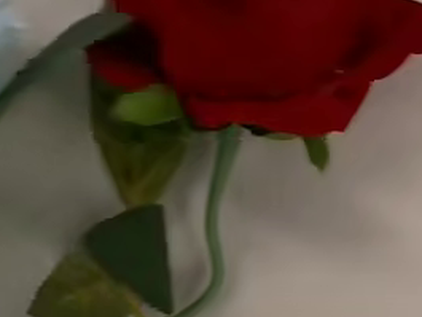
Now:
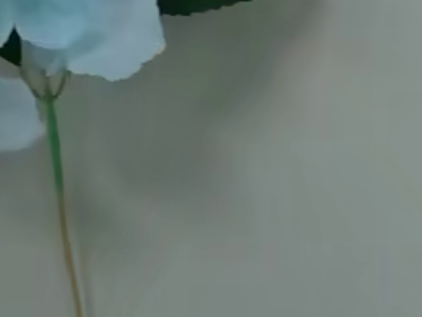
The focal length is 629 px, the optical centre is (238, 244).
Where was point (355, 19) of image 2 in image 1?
hidden
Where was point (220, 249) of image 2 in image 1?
out of view
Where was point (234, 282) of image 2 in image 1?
out of view
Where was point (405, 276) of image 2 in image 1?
out of view
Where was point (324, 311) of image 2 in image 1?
out of view
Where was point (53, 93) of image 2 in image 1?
out of view
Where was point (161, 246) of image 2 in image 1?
out of view
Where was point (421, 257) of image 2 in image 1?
out of view
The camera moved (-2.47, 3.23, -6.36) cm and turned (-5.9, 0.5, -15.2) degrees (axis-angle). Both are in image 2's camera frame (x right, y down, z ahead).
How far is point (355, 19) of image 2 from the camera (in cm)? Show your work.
In image 1: hidden, so can't triangulate
Estimated depth ≈ 27.4 cm
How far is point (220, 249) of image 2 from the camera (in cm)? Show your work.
In image 1: out of view, so can't triangulate
Estimated depth ≈ 30.6 cm
